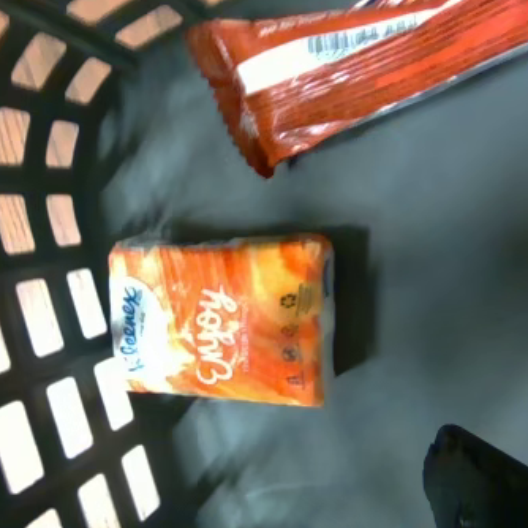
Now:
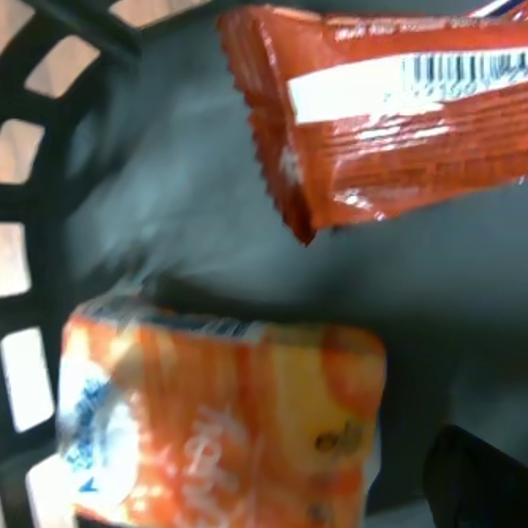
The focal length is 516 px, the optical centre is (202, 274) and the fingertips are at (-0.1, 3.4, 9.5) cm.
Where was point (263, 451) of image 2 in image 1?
[248, 314]
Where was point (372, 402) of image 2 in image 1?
[315, 269]
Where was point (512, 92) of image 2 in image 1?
[367, 51]
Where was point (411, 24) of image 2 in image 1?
[305, 18]
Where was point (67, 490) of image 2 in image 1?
[122, 374]
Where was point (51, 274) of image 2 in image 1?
[94, 231]
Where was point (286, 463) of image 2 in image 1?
[265, 320]
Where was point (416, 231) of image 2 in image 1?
[339, 160]
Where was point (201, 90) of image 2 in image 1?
[184, 84]
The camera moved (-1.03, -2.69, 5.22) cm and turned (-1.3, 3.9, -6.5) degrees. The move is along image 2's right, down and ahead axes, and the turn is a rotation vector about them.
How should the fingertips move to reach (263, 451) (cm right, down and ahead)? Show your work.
Same point in image 1: (248, 314)
Lens distortion: small
With the camera's turn undone = (248, 314) rotated by (1.3, -3.9, 6.5) degrees = (209, 305)
Parallax in y = 305 - 451 = -146 px
Pixels from centre = 305 - 274 = 31 px
Depth = (focal length * move down - pixels from centre * move ahead) / parallax = (516 * (-2.69) - 31 * 5.22) / (-146) = (-1388.04 - 161.82) / (-146) = -1549.86 / (-146) = 10.6 cm
Right of the camera = (x - centre x) * depth / focal length = (263 - 202) * 10.6 / 516 = 1.3 cm
Down from the camera = (y - centre y) * depth / focal length = (451 - 274) * 10.6 / 516 = 3.6 cm
From the fingertips = (right, down, depth) - fingertips = (1.3, 3.6, 10.6) - (-0.1, 3.4, 9.5) = (1.4, 0.2, 1.1) cm
Between the fingers? maybe
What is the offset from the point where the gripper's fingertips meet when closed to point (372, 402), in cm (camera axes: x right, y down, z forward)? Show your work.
Same point in image 1: (315, 269)
Lens distortion: small
With the camera's turn undone = (315, 269) rotated by (1.3, -3.9, 6.5) degrees = (279, 268)
Parallax in y = 268 - 402 = -134 px
Pixels from centre = 268 - 274 = -6 px
Depth = (focal length * move down - pixels from centre * move ahead) / parallax = (516 * (-2.69) - (-6) * 5.22) / (-134) = (-1388.04 - (-31.32)) / (-134) = -1356.72 / (-134) = 10.1 cm
Right of the camera = (x - centre x) * depth / focal length = (372 - 202) * 10.1 / 516 = 3.3 cm
Down from the camera = (y - centre y) * depth / focal length = (402 - 274) * 10.1 / 516 = 2.5 cm
From the fingertips = (right, down, depth) - fingertips = (3.3, 2.5, 10.1) - (-0.1, 3.4, 9.5) = (3.4, -0.9, 0.6) cm
Between the fingers? maybe
